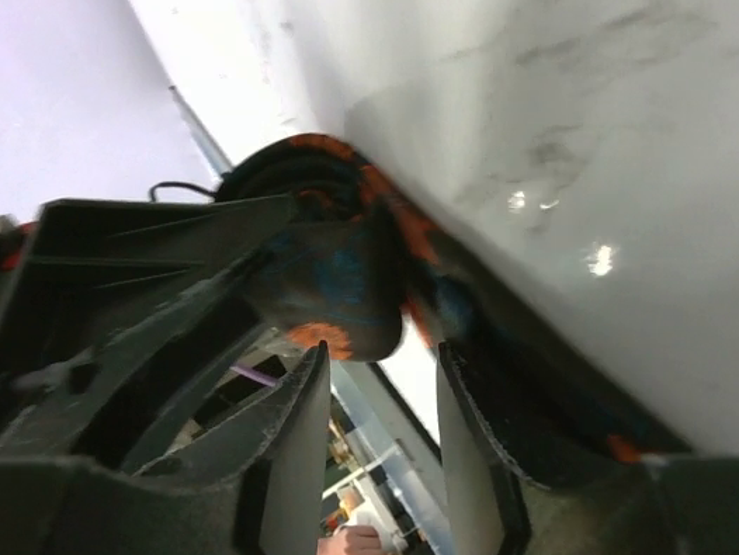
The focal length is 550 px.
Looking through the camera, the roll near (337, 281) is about 15.1 cm away.
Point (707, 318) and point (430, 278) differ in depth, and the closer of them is point (707, 318).
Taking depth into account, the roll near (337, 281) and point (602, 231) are 8.2 cm apart.
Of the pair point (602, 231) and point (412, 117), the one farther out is point (412, 117).
